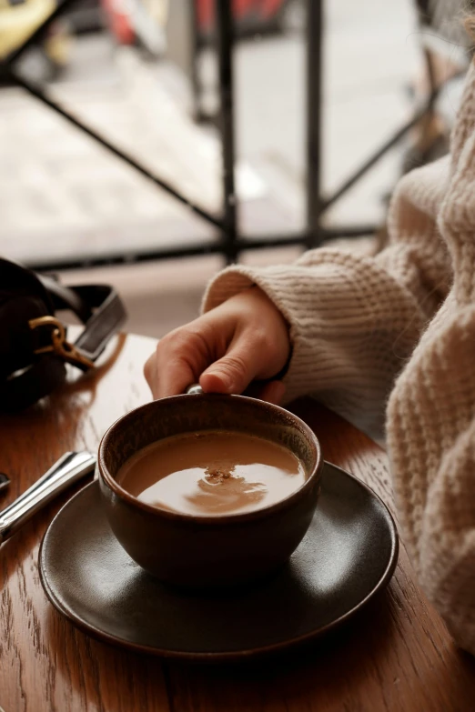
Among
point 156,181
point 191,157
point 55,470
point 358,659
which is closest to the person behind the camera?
point 358,659

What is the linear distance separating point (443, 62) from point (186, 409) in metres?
1.93

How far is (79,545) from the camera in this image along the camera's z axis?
51cm

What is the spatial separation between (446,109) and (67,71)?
1.08m

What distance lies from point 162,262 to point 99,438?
1.74m

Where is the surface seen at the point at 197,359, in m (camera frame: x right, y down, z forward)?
(-0.03, 0.00, 0.67)

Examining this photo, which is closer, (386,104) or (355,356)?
(355,356)

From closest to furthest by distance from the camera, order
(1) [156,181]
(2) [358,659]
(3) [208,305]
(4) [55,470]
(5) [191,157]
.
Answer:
1. (2) [358,659]
2. (4) [55,470]
3. (3) [208,305]
4. (1) [156,181]
5. (5) [191,157]

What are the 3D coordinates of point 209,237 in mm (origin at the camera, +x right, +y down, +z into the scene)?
(-81, -345, 2373)

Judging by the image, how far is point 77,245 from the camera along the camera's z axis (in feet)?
7.98

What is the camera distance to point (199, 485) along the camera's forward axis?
1.60 ft

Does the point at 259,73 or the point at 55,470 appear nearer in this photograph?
the point at 55,470

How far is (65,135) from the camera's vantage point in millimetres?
2697

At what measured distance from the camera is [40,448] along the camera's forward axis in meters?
0.66

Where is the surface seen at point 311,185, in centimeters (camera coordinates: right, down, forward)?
(21, -48, 231)

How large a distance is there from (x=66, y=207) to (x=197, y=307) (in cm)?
188

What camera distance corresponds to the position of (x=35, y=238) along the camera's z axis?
2.48 metres

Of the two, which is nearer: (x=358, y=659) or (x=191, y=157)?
(x=358, y=659)

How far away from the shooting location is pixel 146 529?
0.42m

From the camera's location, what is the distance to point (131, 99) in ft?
8.34

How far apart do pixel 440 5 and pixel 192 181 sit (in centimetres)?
90

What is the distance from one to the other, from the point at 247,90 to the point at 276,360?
1.73 m

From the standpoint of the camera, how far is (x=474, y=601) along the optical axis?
409 mm
